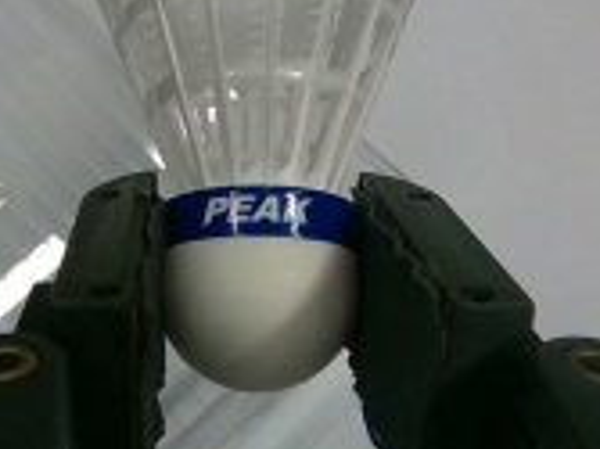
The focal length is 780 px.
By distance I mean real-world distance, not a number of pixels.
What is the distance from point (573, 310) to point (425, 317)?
0.736ft

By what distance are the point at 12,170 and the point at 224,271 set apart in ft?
0.708

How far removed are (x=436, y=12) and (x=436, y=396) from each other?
10.59 inches

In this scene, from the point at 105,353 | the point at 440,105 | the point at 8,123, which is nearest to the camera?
the point at 105,353

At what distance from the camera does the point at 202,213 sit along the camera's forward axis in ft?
0.297

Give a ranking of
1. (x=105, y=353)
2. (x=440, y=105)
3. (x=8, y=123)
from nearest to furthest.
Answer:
1. (x=105, y=353)
2. (x=8, y=123)
3. (x=440, y=105)

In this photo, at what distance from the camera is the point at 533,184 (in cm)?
30.3

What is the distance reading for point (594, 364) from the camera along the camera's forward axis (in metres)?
0.077

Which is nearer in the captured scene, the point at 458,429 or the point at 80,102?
the point at 458,429

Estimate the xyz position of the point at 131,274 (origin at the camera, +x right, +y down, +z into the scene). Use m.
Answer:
(-0.018, 0.005, 0.079)

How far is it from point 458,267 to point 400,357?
0.44 inches

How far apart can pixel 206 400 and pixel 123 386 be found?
0.189 m

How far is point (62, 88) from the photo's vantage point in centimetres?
29.3

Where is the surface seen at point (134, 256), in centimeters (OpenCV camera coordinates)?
(-1.8, 0.4, 8.3)

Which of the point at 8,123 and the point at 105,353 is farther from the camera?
the point at 8,123

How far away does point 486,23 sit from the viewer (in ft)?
1.066

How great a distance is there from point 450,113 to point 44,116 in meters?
0.155

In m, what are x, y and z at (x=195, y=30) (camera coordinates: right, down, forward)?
(-0.012, -0.022, 0.089)

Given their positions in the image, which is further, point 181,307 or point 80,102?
point 80,102

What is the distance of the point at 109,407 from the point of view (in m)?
0.076

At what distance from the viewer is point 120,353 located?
75 mm

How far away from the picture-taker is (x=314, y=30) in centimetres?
9.1

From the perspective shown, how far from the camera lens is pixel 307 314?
9.1 cm
